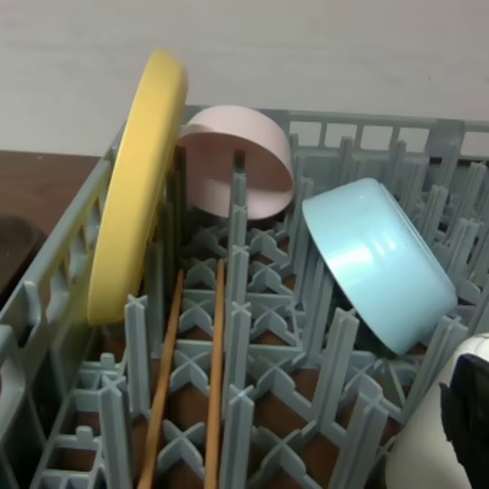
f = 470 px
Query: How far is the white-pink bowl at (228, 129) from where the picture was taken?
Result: 0.365 meters.
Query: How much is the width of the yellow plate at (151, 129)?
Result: 0.025 meters.
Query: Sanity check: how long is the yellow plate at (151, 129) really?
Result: 0.157 meters.
